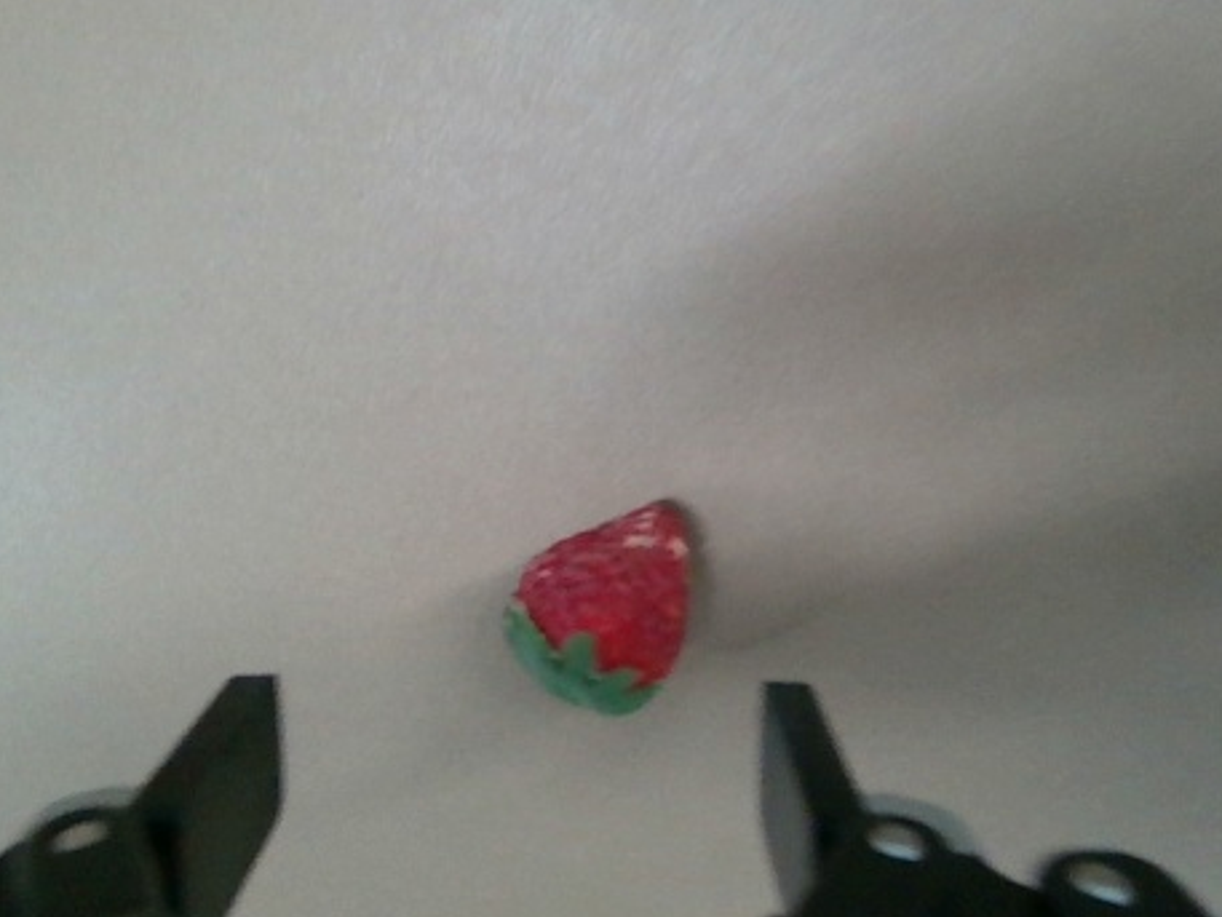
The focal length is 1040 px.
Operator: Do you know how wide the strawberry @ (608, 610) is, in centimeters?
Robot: Approx. 3.5 cm
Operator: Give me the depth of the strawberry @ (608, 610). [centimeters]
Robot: Approx. 18.2 cm
